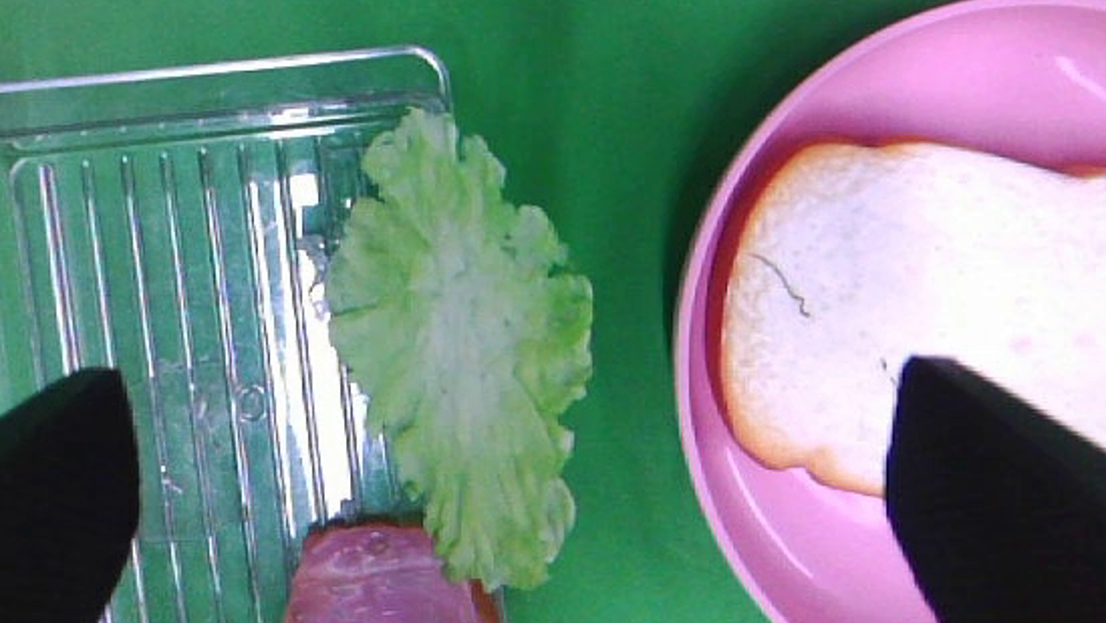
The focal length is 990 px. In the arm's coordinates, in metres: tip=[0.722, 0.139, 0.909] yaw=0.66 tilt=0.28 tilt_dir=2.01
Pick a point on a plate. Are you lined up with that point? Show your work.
Plate: at (1042, 79)
Going straight down, the gripper lands at: (471, 265)
Offset right in the image: about 0.172 m
Offset up in the image: about 0.047 m
Image right, in the arm's axes = (cos(yaw), sin(yaw)) = (cos(0.66), sin(0.66)) = (0.790, 0.613)
Image up, in the arm's axes = (-sin(yaw), cos(yaw)) = (-0.613, 0.790)
Move = offset right * image right + offset up * image up = 0.172 * (0.790, 0.613) + 0.047 * (-0.613, 0.790) = (0.107, 0.143) m
New position = tip + move = (0.722, 0.139) + (0.107, 0.143) = (0.829, 0.282) m
Distance to move = sqrt(0.107^2 + 0.143^2) = 0.179 m
Lined up (within 0.02 m)? 0.179 >= 0.02, so no
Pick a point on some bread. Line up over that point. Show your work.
Bread: at (885, 255)
Going straight down, the gripper lands at: (471, 265)
Offset right in the image: about 0.119 m
Offset up in the image: about -0.004 m
Image right, in the arm's axes = (cos(yaw), sin(yaw)) = (cos(0.66), sin(0.66)) = (0.790, 0.613)
Image up, in the arm's axes = (-sin(yaw), cos(yaw)) = (-0.613, 0.790)
Move = offset right * image right + offset up * image up = 0.119 * (0.790, 0.613) + (-0.004) * (-0.613, 0.790) = (0.096, 0.070) m
New position = tip + move = (0.722, 0.139) + (0.096, 0.070) = (0.818, 0.209) m
Distance to move = sqrt(0.096^2 + 0.070^2) = 0.119 m
Lined up to begin with (within 0.02 m)? 0.119 >= 0.02, so no
